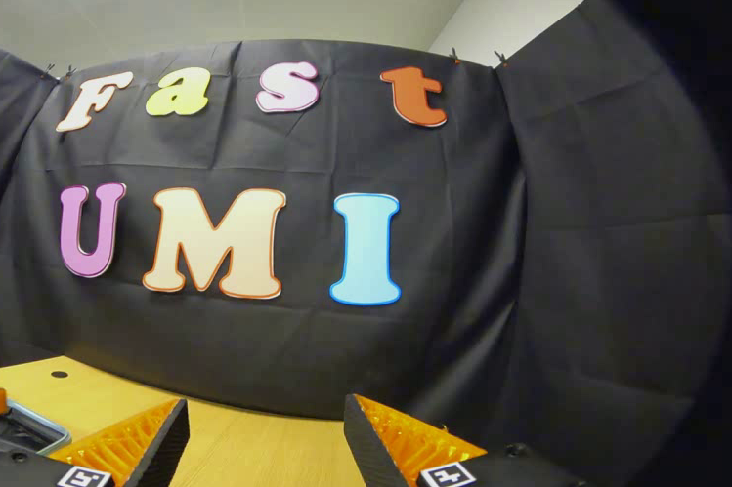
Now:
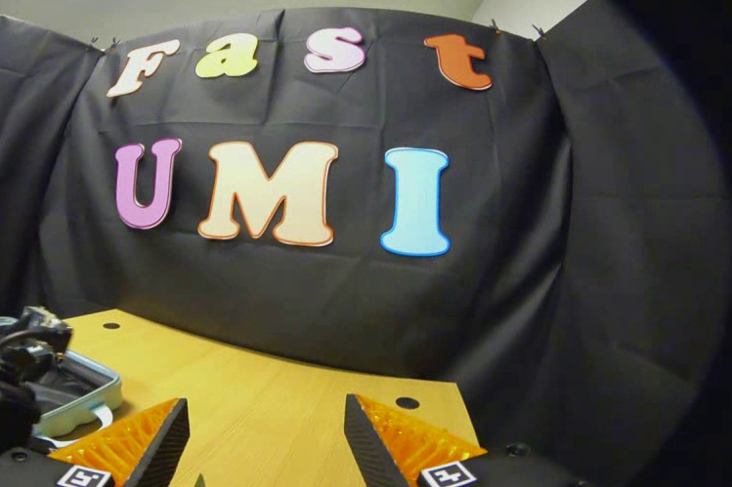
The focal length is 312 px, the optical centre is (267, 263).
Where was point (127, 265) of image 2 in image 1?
[73, 313]
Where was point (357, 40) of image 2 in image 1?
[311, 76]
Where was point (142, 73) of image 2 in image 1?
[92, 107]
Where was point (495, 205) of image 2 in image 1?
[448, 247]
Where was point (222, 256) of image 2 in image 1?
[167, 308]
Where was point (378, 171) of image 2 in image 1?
[328, 218]
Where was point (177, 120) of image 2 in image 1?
[123, 162]
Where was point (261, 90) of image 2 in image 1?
[210, 130]
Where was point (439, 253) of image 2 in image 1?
[390, 301]
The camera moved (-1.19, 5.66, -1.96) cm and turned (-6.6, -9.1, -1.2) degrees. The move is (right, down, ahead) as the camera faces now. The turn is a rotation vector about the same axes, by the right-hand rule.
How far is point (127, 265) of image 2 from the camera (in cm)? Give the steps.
In image 1: (73, 313)
Lens distortion: too large to triangulate
Depth by eye ≈ 95.2 cm
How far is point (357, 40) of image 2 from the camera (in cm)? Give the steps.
In image 1: (311, 76)
Lens distortion: too large to triangulate
Depth by eye ≈ 71.3 cm
